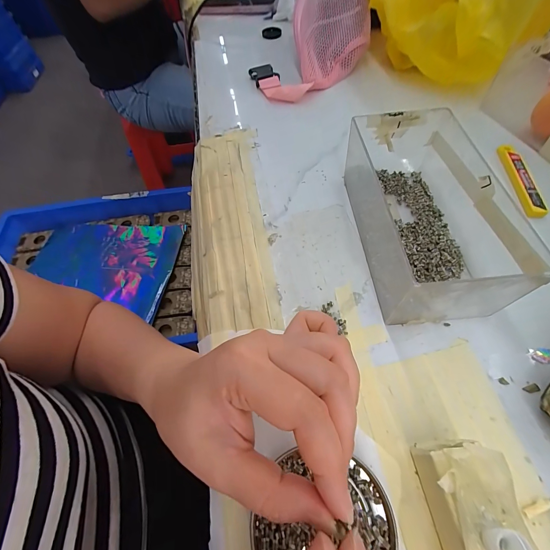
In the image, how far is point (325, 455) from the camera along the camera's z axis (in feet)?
0.39

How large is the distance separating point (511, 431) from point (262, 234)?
0.786 ft

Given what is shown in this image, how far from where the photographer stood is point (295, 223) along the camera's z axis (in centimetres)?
29.3

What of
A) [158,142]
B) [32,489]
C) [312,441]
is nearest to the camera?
[312,441]

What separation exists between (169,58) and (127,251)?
59.2cm

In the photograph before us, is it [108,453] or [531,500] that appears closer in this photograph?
[531,500]

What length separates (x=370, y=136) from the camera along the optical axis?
0.27 m

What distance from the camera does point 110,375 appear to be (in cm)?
24.6

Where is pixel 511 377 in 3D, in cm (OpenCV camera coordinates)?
(16.9, 7.3, 20.7)

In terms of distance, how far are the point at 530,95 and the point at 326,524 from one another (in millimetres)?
511

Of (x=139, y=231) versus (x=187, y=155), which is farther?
(x=187, y=155)

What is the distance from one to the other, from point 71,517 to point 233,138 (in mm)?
380

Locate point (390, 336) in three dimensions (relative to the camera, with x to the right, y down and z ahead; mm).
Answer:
(90, 48, 228)

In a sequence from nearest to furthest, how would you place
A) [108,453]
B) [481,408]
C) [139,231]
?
[481,408] → [108,453] → [139,231]

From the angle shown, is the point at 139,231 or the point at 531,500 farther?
the point at 139,231

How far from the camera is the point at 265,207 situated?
304 mm

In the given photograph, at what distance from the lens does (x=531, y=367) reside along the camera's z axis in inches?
8.28

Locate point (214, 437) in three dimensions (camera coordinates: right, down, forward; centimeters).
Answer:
(-2.9, 7.8, 14.1)

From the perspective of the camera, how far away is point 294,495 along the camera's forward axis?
0.408 ft

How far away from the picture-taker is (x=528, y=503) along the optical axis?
171mm

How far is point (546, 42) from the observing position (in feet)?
1.05

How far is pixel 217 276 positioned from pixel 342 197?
15.7cm
